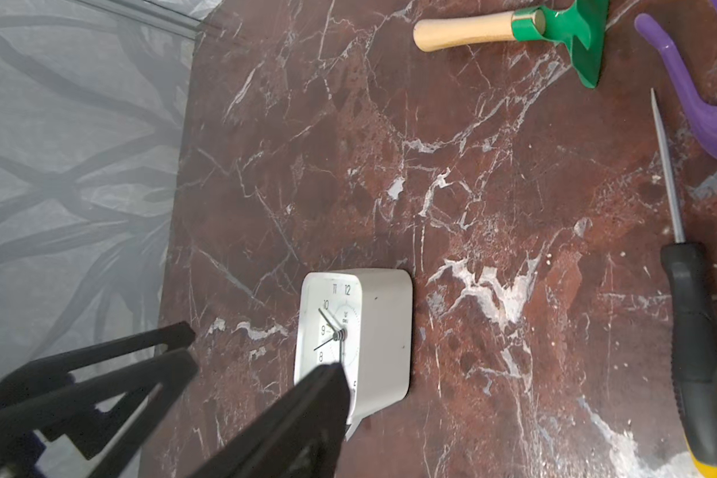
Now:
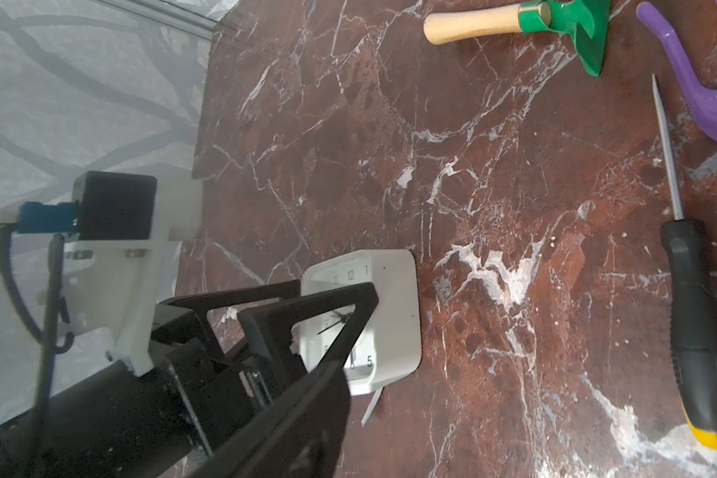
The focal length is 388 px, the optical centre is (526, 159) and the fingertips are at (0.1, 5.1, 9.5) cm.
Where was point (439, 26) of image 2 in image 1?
[430, 33]
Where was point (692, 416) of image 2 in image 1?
[694, 446]
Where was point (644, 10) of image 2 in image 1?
[643, 22]
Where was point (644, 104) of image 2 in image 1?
[643, 119]
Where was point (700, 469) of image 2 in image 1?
out of view
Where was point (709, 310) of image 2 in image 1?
[712, 338]
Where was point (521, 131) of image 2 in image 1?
[515, 143]
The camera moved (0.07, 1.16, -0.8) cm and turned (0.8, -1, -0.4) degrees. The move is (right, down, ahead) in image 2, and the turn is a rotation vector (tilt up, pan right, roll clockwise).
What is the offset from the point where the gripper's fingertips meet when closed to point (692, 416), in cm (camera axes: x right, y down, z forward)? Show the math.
In image 1: (694, 446)
Lens distortion: small
Without the rotation = (694, 446) rotated by (-0.8, 1, 0.4) degrees = (702, 458)
Shift in y = 458 - 416 = 42 px
Pixels from centre = 458 - 159 = 299 px
Depth = (focal length × move down - pixels from centre × move ahead) / shift = (388 × 1.16 - 299 × (-0.8)) / 42 = (450.08 - (-239.2)) / 42 = 689.28 / 42 = 16.4 cm
Right of the camera ≈ 7.0 cm
Down from the camera ≈ 10.2 cm
Offset = (right, down, depth) - fingertips = (7.0, 10.2, 16.4) - (0.1, 5.1, 9.5) = (6.9, 5.1, 6.9) cm
If I closed now, would that point be between the fingertips? no
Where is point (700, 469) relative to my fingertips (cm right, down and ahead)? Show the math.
In image 1: out of view, so can't triangulate
Depth by eye ≈ 17.6 cm
Right of the camera ≈ 7.9 cm
Down from the camera ≈ 13.1 cm
Offset = (right, down, depth) - fingertips = (7.9, 13.1, 17.6) - (0.1, 5.1, 9.5) = (7.8, 8.0, 8.1) cm
If I closed now, would that point be between the fingertips? no
